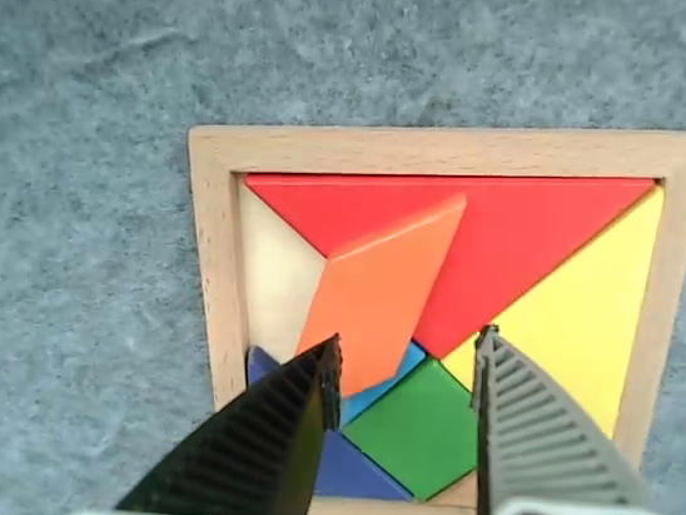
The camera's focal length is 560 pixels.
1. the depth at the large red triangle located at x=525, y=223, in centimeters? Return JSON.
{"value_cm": 13.4}
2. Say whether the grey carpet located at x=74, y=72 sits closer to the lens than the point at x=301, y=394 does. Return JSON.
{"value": false}
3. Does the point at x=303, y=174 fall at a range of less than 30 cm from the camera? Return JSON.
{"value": true}
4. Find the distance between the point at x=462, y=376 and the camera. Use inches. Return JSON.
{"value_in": 5.9}
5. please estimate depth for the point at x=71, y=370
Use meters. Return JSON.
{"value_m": 0.168}
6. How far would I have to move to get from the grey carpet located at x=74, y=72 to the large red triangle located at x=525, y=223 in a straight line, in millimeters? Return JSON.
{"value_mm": 113}
